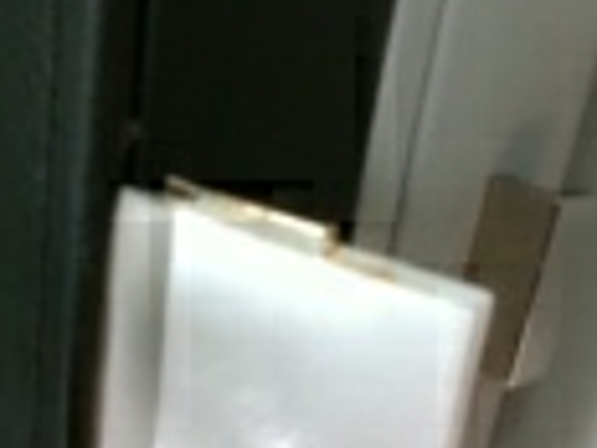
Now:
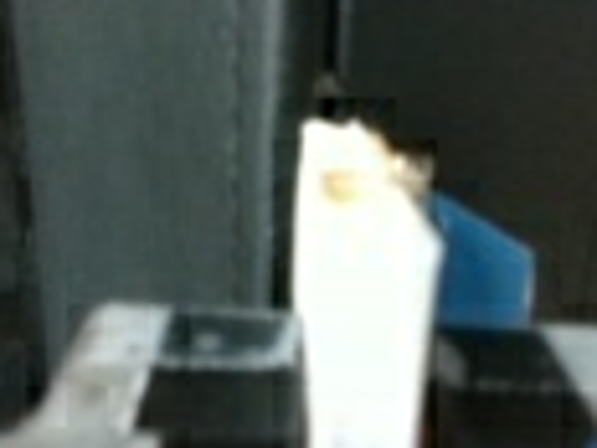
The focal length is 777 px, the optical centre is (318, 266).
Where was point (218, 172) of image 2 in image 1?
[23, 196]
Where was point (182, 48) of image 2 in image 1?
out of view
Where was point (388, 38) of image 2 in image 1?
[180, 95]
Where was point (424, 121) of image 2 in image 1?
[205, 159]
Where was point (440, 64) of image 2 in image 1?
[217, 116]
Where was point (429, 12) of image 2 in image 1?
[210, 77]
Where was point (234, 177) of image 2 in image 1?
[42, 202]
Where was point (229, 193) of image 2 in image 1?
[35, 215]
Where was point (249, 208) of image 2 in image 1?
[60, 230]
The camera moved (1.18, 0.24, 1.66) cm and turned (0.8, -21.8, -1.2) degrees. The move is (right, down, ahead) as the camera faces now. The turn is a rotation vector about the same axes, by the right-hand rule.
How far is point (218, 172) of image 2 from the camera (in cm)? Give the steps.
Same point in image 1: (23, 196)
Lens distortion: small
Without the rotation = (23, 196) rotated by (-0.8, 21.8, 1.2) degrees = (333, 208)
Disparity in x = 333 - 218 = 115 px
Pixels from centre = 333 - 318 = 15 px
Depth = (focal length * move right - pixels from centre * move ahead) / disparity = (777 * 1.18 - 15 * 1.66) / 115 = (916.86 - 24.9) / 115 = 891.96 / 115 = 7.8 cm
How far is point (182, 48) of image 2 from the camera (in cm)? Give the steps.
Same point in image 1: out of view, so can't triangulate
Depth by eye ≈ 7.9 cm
